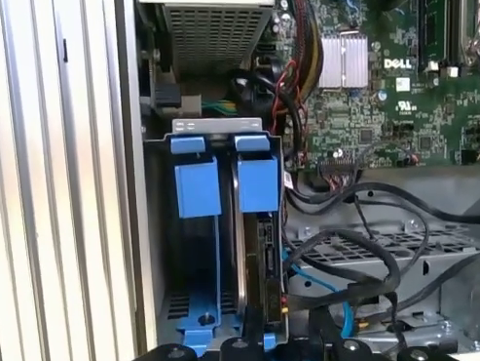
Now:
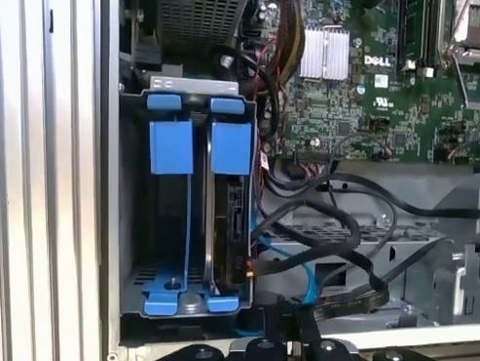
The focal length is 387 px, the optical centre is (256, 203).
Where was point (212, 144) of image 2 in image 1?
[239, 182]
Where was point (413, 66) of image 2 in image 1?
[436, 67]
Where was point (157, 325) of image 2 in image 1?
out of view
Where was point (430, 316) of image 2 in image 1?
[470, 334]
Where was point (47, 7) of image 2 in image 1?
[59, 36]
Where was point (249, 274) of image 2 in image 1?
[284, 310]
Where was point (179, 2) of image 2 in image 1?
[194, 34]
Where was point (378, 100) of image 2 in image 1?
[400, 104]
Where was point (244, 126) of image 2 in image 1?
[271, 161]
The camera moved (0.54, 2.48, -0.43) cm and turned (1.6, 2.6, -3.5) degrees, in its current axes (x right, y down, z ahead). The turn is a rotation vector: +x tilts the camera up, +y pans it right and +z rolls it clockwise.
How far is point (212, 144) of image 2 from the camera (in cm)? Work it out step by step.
Match in image 1: (239, 182)
Lens distortion: small
With the camera's turn undone = (239, 182) rotated by (-1.6, -2.6, 3.5) degrees = (222, 191)
Disparity in y = 191 - 144 = 47 px
Pixels from centre = 191 - 203 = -12 px
Depth = (focal length * move down - pixels from centre * move ahead) / disparity = (387 * 2.48 - (-12) * (-0.43)) / 47 = (959.76 - 5.16) / 47 = 954.6 / 47 = 20.3 cm
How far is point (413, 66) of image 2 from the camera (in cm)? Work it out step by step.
Match in image 1: (436, 67)
Lens distortion: small
With the camera's turn undone = (436, 67) rotated by (-1.6, -2.6, 3.5) degrees = (421, 92)
Disparity in y = 92 - 66 = 26 px
Pixels from centre = 92 - 203 = -111 px
Depth = (focal length * move down - pixels from centre * move ahead) / disparity = (387 * 2.48 - (-111) * (-0.43)) / 26 = (959.76 - 47.73) / 26 = 912.03 / 26 = 35.1 cm
